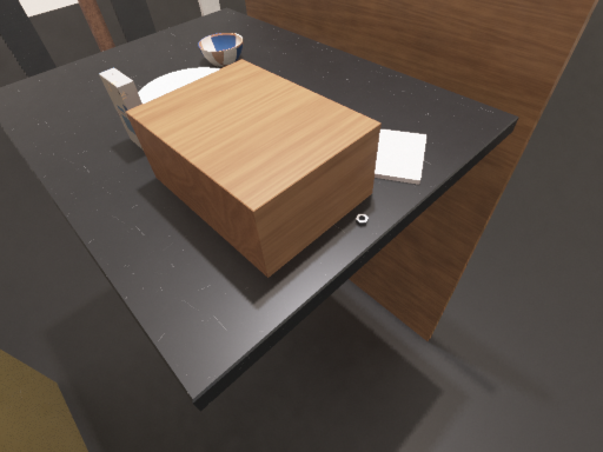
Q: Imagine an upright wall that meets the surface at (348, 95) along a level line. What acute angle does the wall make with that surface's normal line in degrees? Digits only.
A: 0
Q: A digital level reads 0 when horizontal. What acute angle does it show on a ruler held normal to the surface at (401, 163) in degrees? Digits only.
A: 90
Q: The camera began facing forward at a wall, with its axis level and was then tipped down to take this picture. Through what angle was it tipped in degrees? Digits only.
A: 49
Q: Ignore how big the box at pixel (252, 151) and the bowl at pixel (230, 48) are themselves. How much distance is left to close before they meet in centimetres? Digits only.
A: 20.4
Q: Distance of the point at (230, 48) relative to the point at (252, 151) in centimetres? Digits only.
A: 42.7
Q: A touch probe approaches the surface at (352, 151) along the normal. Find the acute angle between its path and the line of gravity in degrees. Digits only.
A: 89
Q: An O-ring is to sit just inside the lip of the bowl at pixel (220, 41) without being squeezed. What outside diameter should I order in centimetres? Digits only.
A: 8.5
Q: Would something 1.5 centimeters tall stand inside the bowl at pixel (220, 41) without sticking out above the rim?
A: yep
